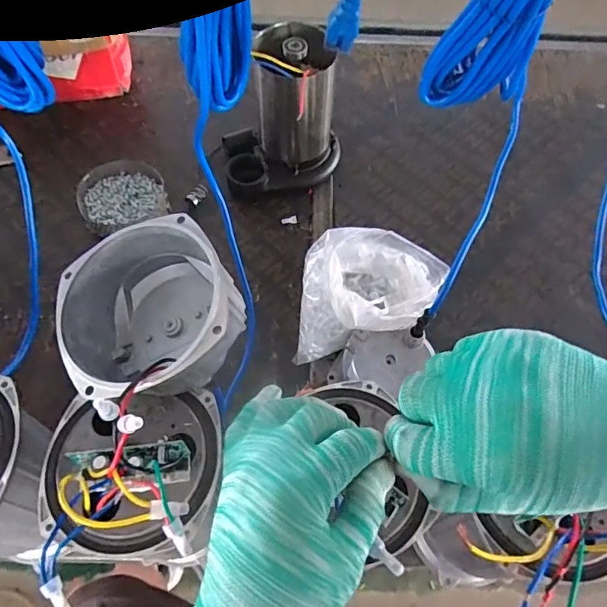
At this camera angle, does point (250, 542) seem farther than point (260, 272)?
No

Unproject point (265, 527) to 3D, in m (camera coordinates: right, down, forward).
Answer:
(-0.019, 0.112, 0.240)

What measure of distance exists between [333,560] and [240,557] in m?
0.048

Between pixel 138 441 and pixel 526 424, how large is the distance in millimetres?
284

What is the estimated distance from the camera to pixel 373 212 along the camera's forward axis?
2.672ft

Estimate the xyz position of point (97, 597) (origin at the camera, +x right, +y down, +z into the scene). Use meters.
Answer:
(-0.263, 0.375, 0.609)

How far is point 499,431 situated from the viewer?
228mm

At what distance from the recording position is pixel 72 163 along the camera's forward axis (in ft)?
2.855

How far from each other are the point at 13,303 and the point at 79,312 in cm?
41.7

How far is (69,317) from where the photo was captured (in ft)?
1.219

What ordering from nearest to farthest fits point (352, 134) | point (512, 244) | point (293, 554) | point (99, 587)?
point (293, 554) → point (99, 587) → point (512, 244) → point (352, 134)

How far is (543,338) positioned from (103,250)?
12.87 inches

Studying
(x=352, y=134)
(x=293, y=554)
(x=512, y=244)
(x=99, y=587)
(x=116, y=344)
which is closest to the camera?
(x=293, y=554)

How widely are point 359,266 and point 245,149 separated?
0.348m

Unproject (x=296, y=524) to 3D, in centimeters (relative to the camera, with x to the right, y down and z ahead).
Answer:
(-0.3, 11.1, 24.0)

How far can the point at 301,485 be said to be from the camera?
24.6cm

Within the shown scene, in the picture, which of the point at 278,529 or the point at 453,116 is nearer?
the point at 278,529

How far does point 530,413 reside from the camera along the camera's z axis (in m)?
0.228

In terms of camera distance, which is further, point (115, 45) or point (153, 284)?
point (115, 45)

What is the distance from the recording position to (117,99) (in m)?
0.954

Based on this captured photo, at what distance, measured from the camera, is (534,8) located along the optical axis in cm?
38.3

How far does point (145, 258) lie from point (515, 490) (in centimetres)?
32.4

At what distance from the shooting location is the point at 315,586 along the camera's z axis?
237mm
